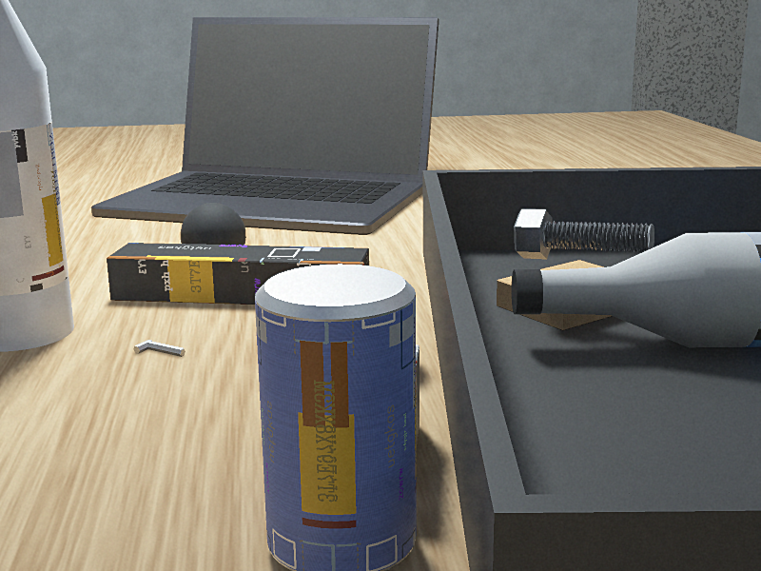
1. Could you estimate how far the surface at (341, 76) is from the camera? Use m. Return JSON.
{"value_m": 1.189}
2. The box @ (211, 269) from the laptop @ (300, 124), distance? Use m. Return JSON.
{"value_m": 0.474}
3. Tell me the distance from the viewpoint to the surface at (225, 277). Use m. Return JSON.
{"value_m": 0.769}
4. From where this photo was taken, how far away is the bolt @ (551, 234)? Use m. Return JSON.
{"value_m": 0.696}
